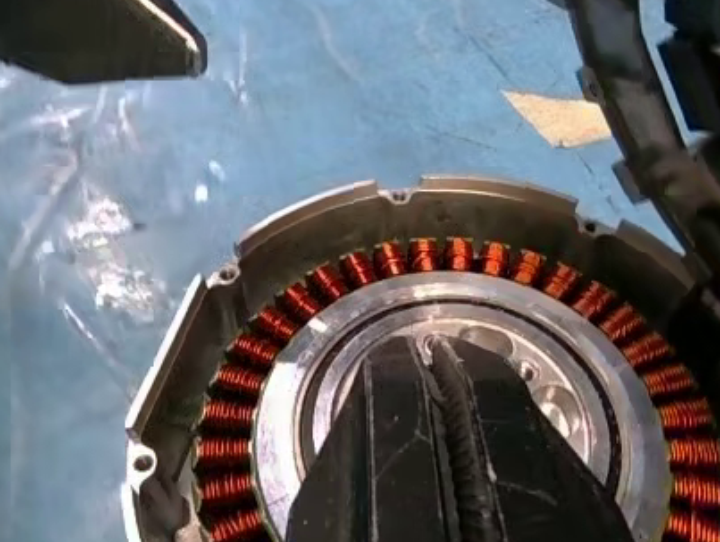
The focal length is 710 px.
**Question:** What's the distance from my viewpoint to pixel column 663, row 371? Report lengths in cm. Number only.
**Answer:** 10.8

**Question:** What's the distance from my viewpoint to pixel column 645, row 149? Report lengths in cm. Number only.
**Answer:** 10.5

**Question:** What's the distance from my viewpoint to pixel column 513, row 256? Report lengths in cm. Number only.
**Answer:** 12.4

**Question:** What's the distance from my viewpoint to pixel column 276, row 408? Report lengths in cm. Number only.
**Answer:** 10.3

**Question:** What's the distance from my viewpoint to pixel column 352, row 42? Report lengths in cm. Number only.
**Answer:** 21.9

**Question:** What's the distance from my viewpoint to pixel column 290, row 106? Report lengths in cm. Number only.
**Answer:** 19.9

